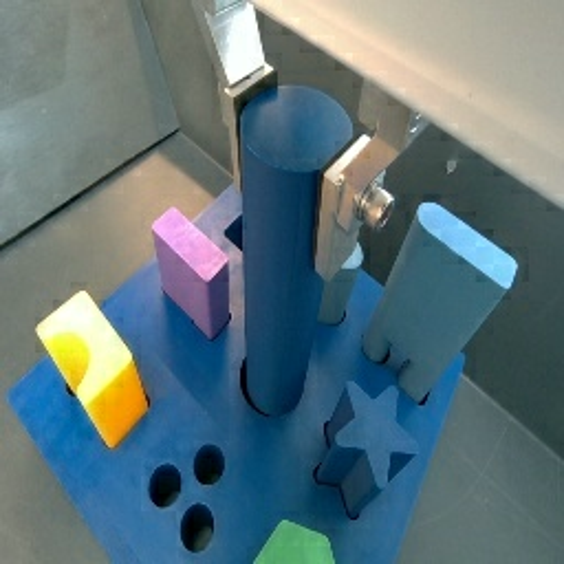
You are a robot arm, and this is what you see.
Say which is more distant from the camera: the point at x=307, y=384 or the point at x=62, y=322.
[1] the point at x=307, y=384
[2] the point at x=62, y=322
[1]
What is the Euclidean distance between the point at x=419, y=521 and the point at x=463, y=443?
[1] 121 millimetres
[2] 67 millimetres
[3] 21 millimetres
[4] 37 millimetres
[2]
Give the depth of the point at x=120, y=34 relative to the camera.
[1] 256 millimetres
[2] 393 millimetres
[2]
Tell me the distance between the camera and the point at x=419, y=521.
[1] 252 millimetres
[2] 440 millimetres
[1]
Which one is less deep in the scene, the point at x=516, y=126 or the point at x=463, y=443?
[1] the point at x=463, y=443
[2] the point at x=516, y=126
[2]
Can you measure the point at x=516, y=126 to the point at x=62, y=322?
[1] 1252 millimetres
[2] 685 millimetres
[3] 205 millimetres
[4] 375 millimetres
[3]
